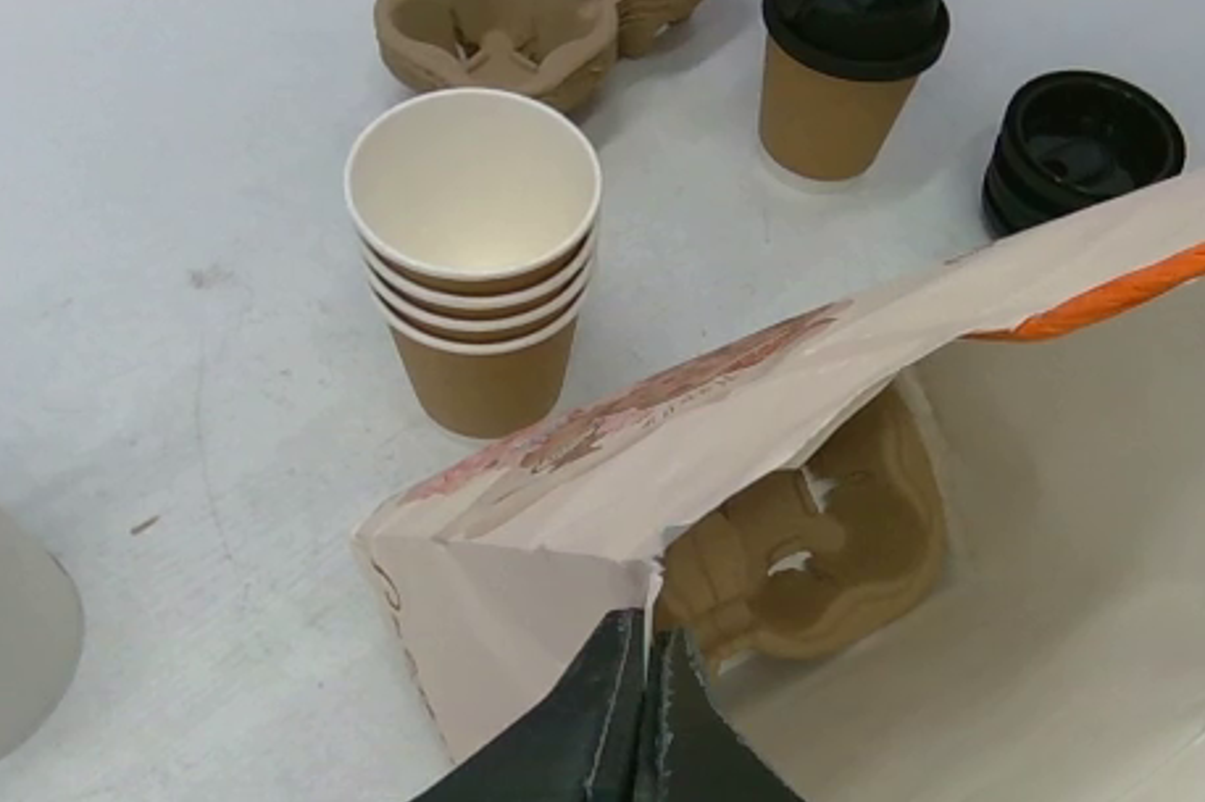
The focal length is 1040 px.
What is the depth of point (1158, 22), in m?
0.647
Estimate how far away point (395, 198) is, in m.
0.356
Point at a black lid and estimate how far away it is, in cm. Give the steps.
Position in the image: (1085, 138)
Endpoints: (987, 169), (1163, 107)
Apparent size = sqrt((1163 - 987)**2 + (169 - 107)**2) = 187 px
Actual size ~ 9.2 cm
Distance from the camera = focal length * actual size / apparent size = 1040 * 9.2 / 187 = 51.2 cm
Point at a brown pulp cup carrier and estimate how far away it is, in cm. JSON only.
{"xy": [527, 11], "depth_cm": 53.2}
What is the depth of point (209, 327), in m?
0.467
